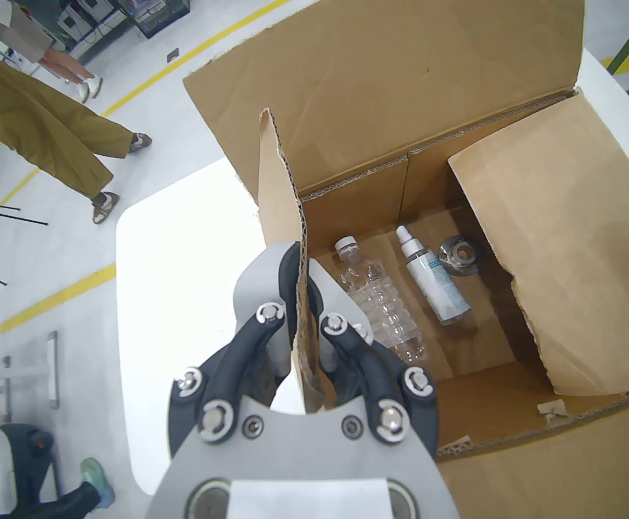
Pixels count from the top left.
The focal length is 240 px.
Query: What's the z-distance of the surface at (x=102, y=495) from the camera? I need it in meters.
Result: 1.018 meters.
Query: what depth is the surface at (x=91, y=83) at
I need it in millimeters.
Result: 1955 millimeters.
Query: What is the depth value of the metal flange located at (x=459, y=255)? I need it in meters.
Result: 0.318 meters.
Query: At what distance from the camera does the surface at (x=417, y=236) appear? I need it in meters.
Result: 0.342 meters.
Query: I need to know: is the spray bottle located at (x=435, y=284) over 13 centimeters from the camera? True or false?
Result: True.
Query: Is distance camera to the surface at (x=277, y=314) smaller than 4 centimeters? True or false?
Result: False.
